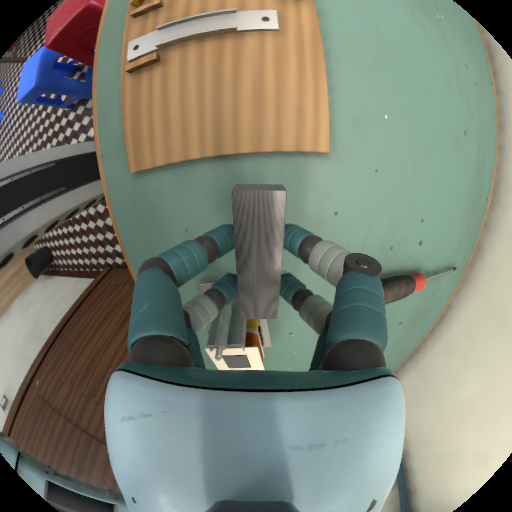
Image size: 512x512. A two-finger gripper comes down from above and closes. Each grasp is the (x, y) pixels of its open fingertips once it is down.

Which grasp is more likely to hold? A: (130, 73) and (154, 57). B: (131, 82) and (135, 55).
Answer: B

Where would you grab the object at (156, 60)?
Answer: [[143, 76], [144, 52]]

